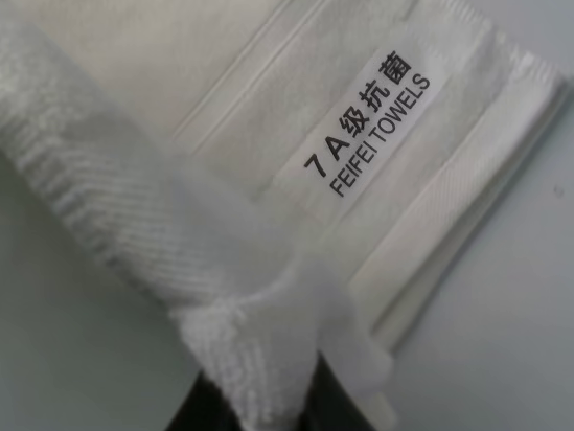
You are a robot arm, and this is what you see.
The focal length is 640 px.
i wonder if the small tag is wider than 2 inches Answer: No
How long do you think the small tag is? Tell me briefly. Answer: Estimated 3.1 inches.
